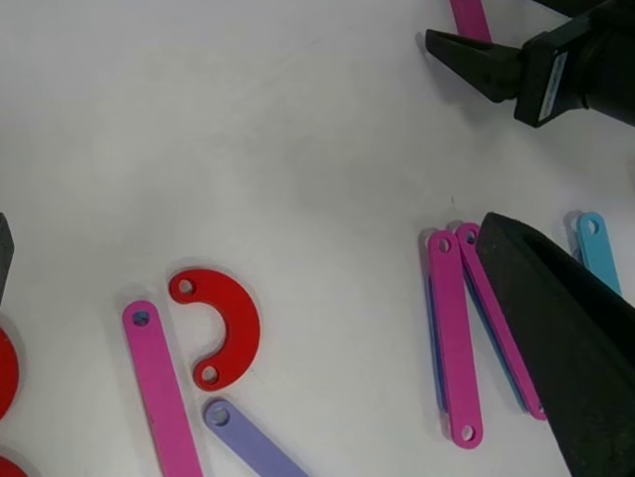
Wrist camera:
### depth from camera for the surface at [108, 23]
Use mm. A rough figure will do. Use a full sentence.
From the lens, the surface at [108, 23] is about 344 mm away.

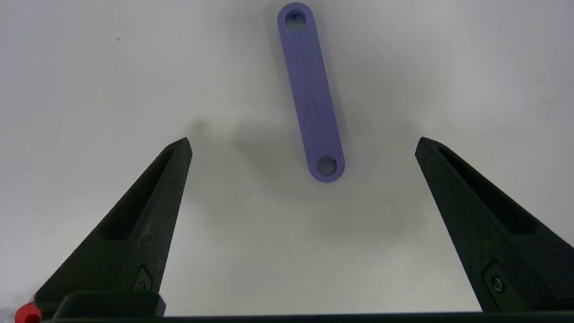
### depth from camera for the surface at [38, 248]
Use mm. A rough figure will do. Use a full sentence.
From the lens, the surface at [38, 248] is about 158 mm away.

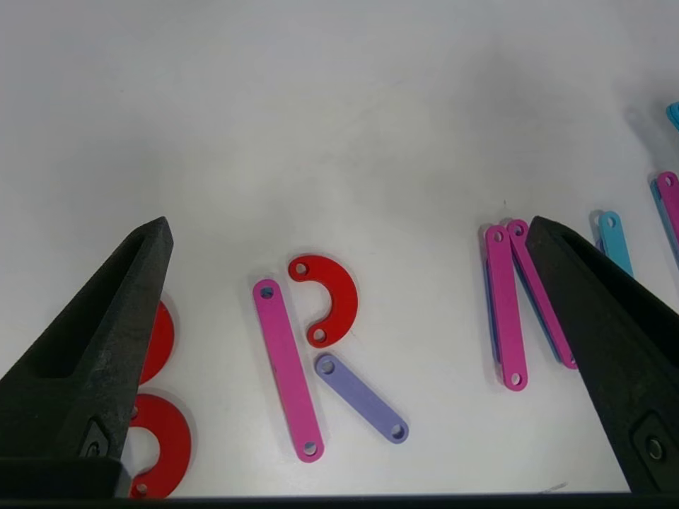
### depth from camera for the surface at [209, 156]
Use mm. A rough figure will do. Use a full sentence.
From the lens, the surface at [209, 156] is about 336 mm away.

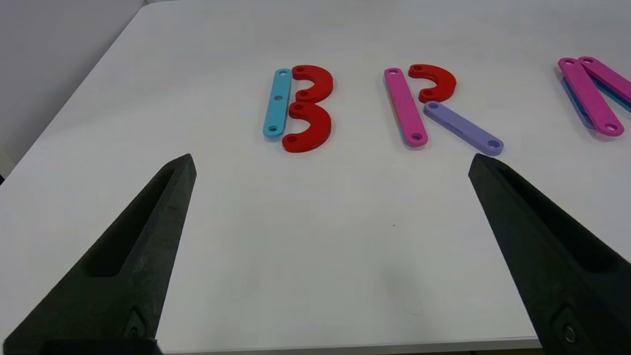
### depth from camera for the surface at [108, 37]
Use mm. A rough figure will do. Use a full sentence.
From the lens, the surface at [108, 37] is about 528 mm away.

